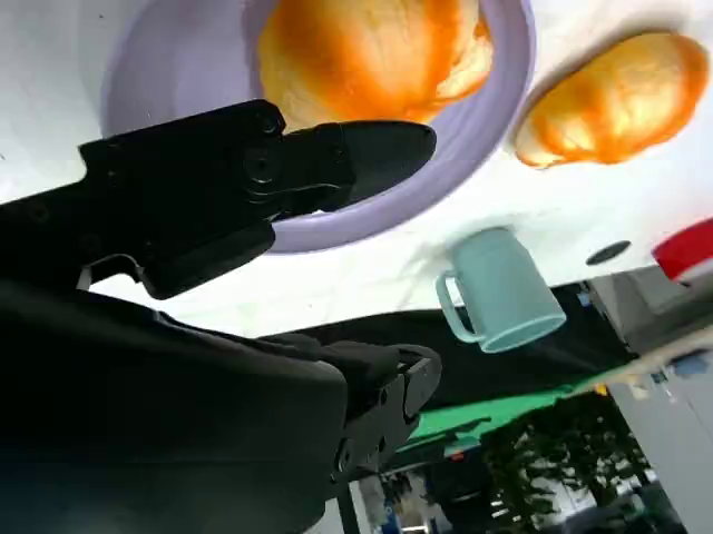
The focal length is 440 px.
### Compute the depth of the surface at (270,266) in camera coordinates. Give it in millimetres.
Roughly 348 millimeters

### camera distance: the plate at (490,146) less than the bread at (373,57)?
No

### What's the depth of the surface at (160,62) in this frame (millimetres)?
Roughly 170 millimeters

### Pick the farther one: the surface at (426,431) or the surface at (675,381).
The surface at (675,381)

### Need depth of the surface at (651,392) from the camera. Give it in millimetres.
Roughly 2059 millimeters

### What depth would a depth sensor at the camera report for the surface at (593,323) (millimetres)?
Roughly 1014 millimeters

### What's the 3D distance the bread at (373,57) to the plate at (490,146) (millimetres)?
Roughly 120 millimeters

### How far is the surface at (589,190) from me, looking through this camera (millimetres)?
Roughly 393 millimeters

